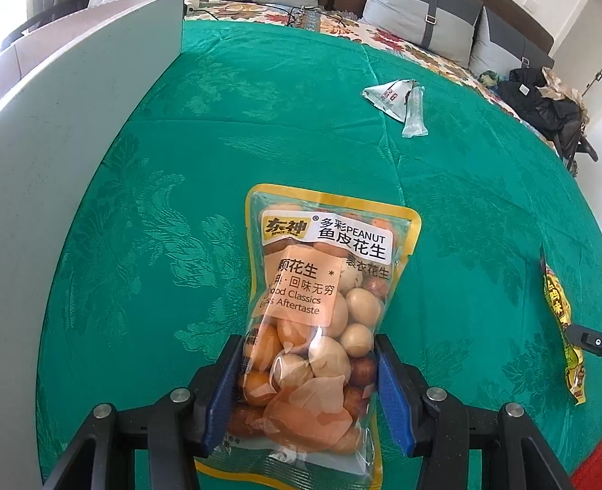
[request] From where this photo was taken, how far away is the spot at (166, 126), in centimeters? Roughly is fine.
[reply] ~20 centimeters.
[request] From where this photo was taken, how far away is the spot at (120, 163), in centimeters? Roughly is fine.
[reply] ~17 centimeters.
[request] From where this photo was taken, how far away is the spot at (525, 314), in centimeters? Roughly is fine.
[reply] ~18 centimeters.
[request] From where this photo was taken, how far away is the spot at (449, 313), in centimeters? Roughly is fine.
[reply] ~16 centimeters.
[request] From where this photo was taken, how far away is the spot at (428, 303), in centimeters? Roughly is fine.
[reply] ~16 centimeters.
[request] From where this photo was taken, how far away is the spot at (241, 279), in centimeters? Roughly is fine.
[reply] ~15 centimeters.
